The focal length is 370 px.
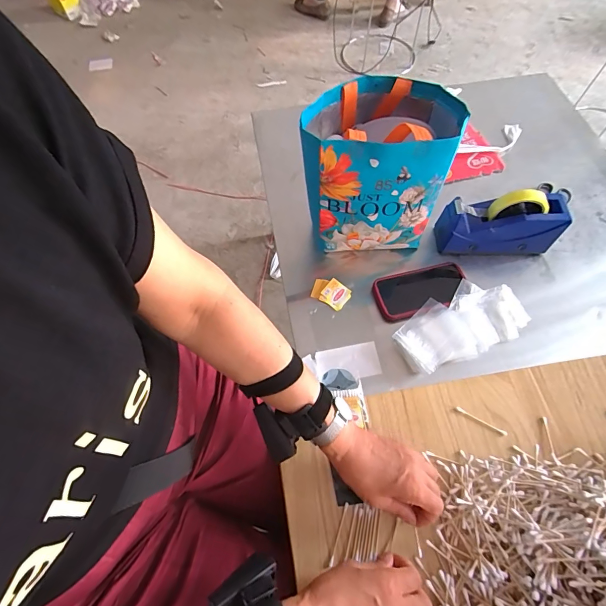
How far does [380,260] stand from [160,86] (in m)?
1.626

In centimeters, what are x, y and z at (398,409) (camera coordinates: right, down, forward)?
(13.8, 15.3, 52.9)

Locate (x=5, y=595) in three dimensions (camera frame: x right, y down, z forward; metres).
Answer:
(-0.176, 0.173, 0.218)

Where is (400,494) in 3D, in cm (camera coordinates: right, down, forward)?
(10.7, 21.0, 40.2)

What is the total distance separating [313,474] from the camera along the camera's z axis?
1.593ft

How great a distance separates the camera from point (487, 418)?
526 mm

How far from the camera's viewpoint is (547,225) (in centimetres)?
64.8

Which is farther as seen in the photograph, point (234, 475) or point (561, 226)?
point (561, 226)

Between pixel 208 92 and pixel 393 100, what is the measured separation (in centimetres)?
141.1

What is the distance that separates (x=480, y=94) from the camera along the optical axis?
0.961 meters

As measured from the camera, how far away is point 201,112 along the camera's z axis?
5.489 feet

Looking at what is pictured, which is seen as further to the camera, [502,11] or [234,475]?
[502,11]

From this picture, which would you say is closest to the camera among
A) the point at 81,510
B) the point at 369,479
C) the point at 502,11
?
the point at 81,510

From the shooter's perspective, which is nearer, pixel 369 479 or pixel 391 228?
pixel 369 479

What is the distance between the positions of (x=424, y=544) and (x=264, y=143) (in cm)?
84.5

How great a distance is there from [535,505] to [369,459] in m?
0.239

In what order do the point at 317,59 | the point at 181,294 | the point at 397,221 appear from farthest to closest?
1. the point at 317,59
2. the point at 397,221
3. the point at 181,294

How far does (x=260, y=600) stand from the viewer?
0.345 meters

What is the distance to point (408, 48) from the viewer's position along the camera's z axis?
6.102 ft

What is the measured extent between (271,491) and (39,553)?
1.020 feet

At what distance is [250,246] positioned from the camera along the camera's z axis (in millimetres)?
1348

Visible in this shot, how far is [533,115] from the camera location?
90.3cm

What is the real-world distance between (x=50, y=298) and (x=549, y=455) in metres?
0.595
